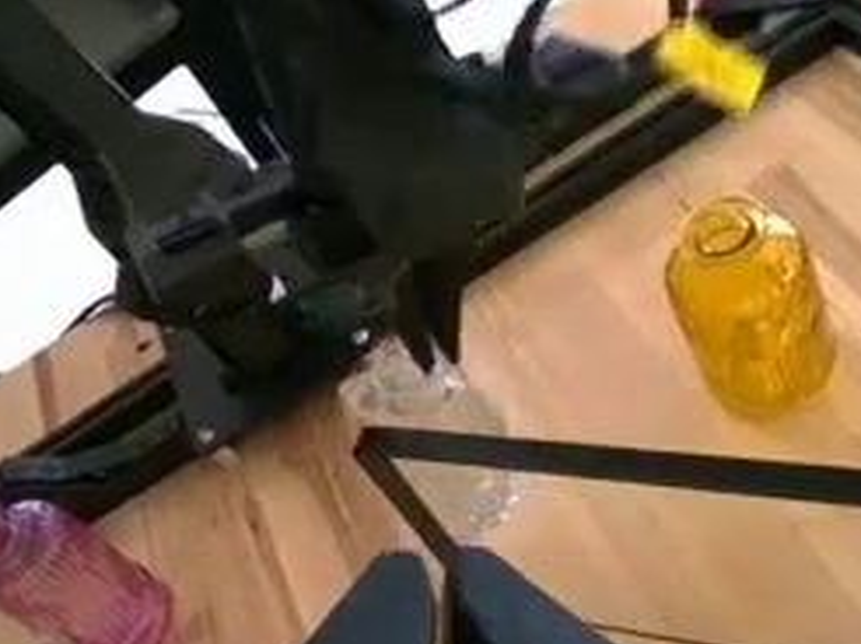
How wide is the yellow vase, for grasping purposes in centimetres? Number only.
6
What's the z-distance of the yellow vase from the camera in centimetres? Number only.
47
